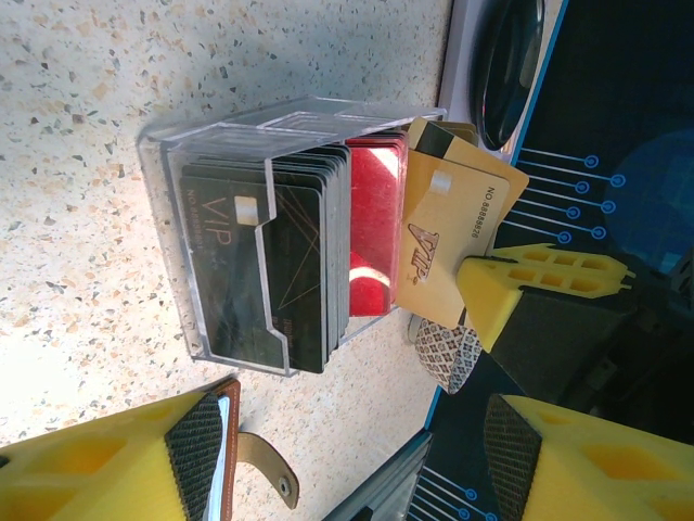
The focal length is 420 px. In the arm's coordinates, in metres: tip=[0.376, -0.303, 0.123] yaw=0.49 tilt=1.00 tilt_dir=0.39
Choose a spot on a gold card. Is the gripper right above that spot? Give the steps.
Gold card: pixel (450, 232)
Spot straight below the gripper: (88, 268)
Gap right in the picture ≈ 0.120 m
Gap up in the picture ≈ -0.015 m (measured parallel to the ground, though from here the point appears above the landing spot)
Picture right, in the arm's axes = (cos(yaw), sin(yaw)) = (cos(0.49), sin(0.49)) = (0.882, 0.471)
Picture up, in the arm's axes = (-sin(yaw), cos(yaw)) = (-0.471, 0.882)
Move = gap right × picture right + gap up × picture up = 0.120 × (0.882, 0.471) + (-0.015) × (-0.471, 0.882) = (0.113, 0.043) m
Goal = tip + move = (0.376, -0.303) + (0.113, 0.043) = (0.489, -0.260) m
Length of the move = √(0.113² + 0.043²) = 0.121 m
Lined up (within 0.02 m)? 0.121 ≥ 0.02, so no
